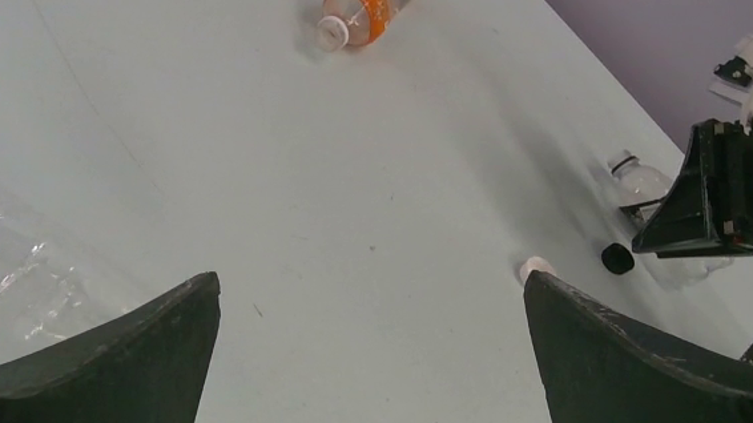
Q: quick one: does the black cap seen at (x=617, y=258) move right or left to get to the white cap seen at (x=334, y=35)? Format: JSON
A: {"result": "left"}
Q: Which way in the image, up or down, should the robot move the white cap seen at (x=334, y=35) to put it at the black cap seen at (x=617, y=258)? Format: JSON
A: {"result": "down"}
